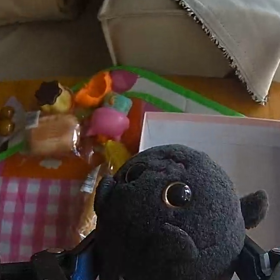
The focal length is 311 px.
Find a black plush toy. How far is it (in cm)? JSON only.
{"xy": [171, 231], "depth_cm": 10.4}
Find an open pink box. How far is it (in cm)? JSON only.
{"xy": [272, 178], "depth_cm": 38.1}
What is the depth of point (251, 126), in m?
0.355
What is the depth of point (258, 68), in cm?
37.1
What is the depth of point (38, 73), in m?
0.553
